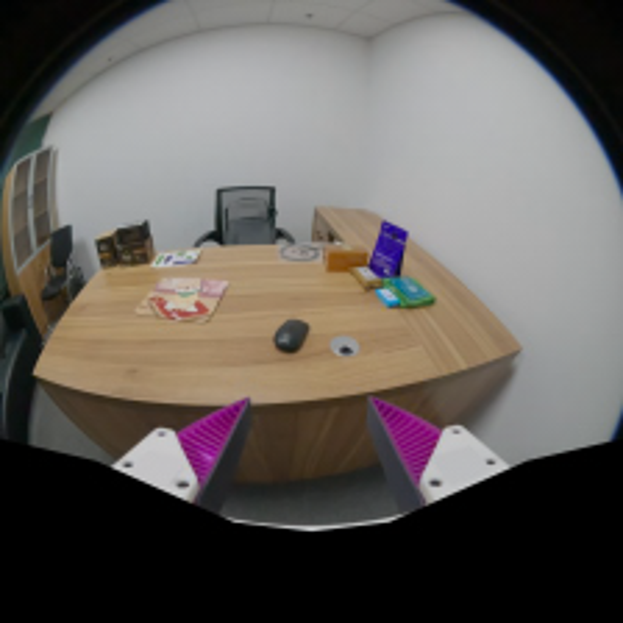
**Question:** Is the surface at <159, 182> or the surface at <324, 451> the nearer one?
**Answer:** the surface at <324, 451>

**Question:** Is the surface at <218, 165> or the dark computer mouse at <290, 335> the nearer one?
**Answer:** the dark computer mouse at <290, 335>

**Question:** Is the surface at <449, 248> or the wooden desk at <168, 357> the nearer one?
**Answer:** the wooden desk at <168, 357>

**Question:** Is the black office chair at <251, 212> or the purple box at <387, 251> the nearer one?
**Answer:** the purple box

